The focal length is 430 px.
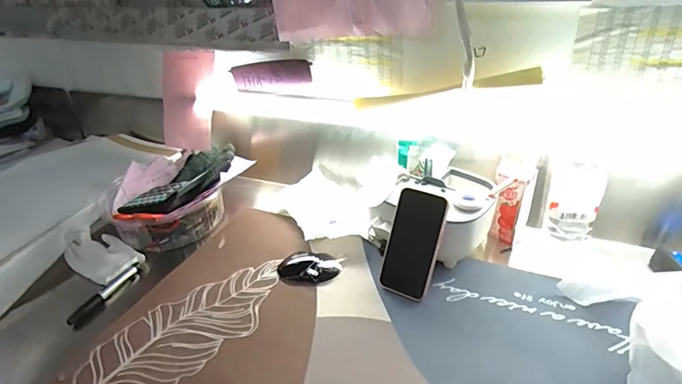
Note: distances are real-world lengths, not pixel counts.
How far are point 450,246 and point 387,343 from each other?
17.9cm

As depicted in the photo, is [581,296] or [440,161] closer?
[581,296]

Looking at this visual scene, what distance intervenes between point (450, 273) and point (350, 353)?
0.223 metres

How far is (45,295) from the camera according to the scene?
0.721 metres

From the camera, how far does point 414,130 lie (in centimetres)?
78.9

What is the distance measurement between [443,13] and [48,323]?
0.830 m

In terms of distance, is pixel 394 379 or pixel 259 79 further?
pixel 259 79

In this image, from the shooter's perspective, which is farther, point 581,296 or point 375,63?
point 375,63

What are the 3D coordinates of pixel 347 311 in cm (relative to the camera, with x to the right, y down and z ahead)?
(0.9, 17.4, 62.3)

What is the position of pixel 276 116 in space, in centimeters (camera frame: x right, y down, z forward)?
(-14.1, -16.4, 93.6)

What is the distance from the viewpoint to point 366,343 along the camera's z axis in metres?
0.574

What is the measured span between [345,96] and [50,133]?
35.79 inches

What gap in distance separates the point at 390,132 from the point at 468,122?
0.459ft

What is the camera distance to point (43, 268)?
72.2 centimetres

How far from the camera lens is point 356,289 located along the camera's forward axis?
65.8 centimetres

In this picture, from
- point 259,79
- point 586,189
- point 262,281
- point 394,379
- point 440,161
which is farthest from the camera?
point 259,79

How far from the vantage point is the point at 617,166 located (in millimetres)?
704

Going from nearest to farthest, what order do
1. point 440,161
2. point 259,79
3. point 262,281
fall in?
1. point 262,281
2. point 440,161
3. point 259,79

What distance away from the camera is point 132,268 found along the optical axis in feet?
2.351

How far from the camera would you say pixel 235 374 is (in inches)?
21.21

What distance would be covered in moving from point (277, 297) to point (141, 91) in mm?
889

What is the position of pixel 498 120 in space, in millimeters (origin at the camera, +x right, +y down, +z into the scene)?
(274, -125, 747)

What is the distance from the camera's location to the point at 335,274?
698mm
